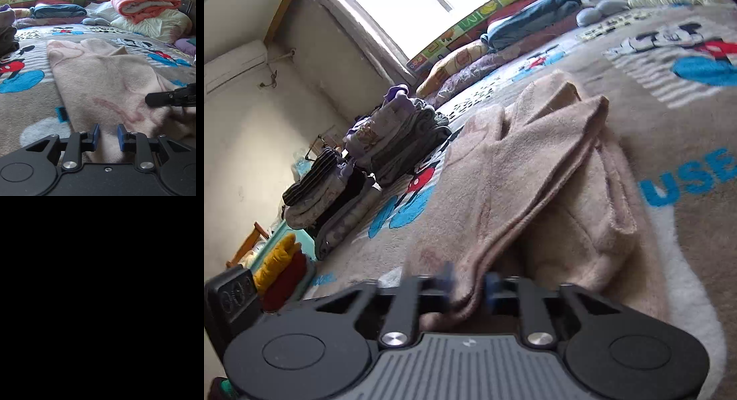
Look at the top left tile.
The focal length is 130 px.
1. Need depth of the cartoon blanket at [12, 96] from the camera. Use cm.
20.3 centimeters
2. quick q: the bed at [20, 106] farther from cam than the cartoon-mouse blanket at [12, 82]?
no
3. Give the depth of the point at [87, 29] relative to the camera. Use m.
0.809 meters
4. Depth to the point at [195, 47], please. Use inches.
24.6 inches
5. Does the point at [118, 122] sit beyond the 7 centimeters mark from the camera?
yes
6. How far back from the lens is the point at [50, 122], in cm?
17.1 centimeters
